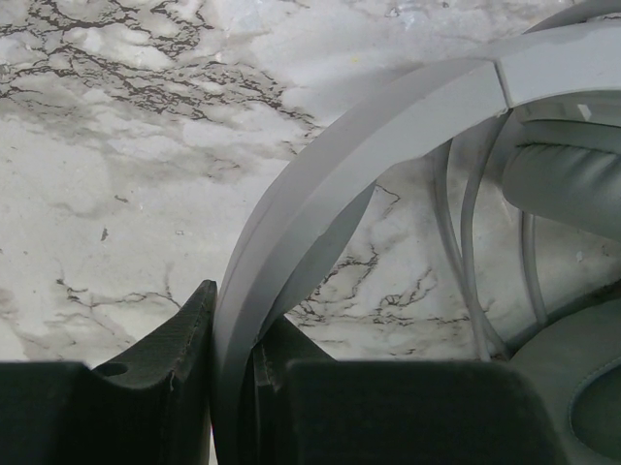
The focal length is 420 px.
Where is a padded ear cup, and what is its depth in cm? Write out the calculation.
Pixel: (584, 170)
Edges: (580, 228), (596, 125)
Span in pixels = sqrt((596 - 580)^2 + (228 - 125)^2) = 104 px
True span ≈ 2.6 cm
Distance = focal length * true span / span in pixels = 420 * 2.6 / 104 = 10.5 cm
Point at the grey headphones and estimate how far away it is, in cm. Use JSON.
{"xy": [570, 77], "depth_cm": 7.4}
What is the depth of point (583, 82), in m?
0.074
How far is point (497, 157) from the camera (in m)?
0.161
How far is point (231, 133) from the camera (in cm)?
16.7
